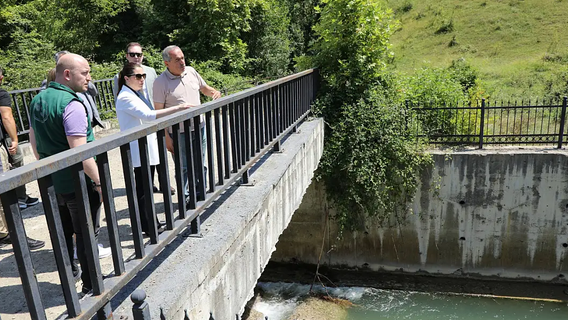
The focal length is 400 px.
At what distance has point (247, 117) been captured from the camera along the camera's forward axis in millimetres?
4311

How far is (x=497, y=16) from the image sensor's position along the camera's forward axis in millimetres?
27524

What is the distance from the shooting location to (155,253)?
257 cm

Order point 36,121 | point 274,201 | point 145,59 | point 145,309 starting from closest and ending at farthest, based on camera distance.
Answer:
point 145,309
point 36,121
point 274,201
point 145,59

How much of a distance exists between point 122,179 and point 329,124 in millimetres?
5034

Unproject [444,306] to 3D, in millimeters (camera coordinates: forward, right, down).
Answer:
(9144, 3614, 3301)

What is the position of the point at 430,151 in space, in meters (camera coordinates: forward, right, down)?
(9.51, 3.43, -0.21)

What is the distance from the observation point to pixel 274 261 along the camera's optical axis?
1092 centimetres

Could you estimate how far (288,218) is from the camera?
5525 mm

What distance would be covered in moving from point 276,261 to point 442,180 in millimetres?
4742

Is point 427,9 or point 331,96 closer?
point 331,96

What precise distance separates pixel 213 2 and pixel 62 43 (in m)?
10.0

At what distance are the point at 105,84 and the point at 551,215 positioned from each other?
11.3 meters

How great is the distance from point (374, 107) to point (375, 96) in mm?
290

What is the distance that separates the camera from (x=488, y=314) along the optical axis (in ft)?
29.0

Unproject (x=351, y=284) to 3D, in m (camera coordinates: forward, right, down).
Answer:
(9.96, 1.65, 3.08)

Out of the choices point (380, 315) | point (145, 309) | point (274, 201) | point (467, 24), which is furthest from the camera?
point (467, 24)

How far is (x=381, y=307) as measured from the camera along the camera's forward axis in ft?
30.0

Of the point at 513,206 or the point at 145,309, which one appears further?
the point at 513,206

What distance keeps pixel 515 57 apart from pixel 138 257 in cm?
2535

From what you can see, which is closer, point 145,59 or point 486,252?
point 486,252

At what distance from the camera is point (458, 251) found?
987cm

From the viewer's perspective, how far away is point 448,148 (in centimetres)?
957
